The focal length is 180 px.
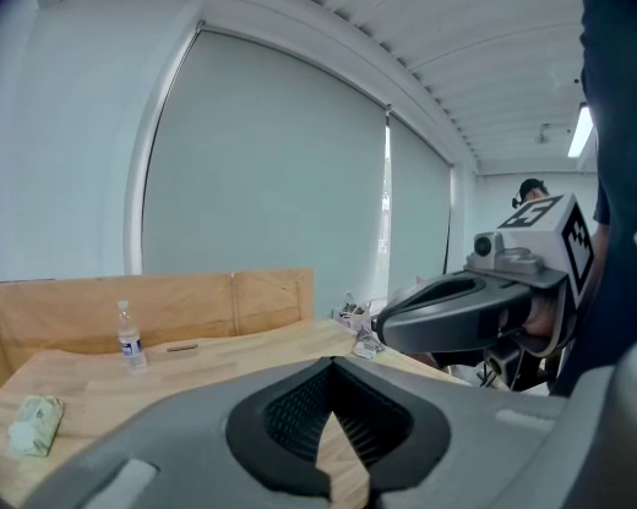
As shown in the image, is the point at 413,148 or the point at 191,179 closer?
the point at 191,179

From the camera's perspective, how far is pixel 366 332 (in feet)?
2.203

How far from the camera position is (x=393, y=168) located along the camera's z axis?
173.8 cm

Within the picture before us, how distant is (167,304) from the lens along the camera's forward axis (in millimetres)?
625

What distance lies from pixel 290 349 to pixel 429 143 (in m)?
2.962

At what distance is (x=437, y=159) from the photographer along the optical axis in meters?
2.346

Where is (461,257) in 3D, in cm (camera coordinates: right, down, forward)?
(235.0, 1.9, 254.7)

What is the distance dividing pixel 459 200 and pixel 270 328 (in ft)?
11.082

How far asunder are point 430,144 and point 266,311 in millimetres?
2921

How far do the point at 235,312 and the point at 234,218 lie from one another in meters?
0.525

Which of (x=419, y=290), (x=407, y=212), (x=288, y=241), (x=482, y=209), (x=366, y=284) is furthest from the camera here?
(x=482, y=209)

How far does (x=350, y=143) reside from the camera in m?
1.438

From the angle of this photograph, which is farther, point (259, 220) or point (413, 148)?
point (413, 148)

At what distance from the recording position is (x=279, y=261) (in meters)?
1.177

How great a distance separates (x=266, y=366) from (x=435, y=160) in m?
3.133

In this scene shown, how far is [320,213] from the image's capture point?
1324mm

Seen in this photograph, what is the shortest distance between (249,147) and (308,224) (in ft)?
2.019

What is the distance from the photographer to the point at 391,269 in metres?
1.779

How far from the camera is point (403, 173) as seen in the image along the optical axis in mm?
1838

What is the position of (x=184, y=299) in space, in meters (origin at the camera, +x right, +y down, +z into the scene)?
(-0.553, 0.174, 0.666)

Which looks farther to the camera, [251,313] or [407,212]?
[407,212]

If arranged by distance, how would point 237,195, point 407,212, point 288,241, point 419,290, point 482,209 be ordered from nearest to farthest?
point 419,290 → point 237,195 → point 288,241 → point 407,212 → point 482,209

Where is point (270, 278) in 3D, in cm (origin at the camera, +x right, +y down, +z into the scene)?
(-23.5, 11.4, 88.2)
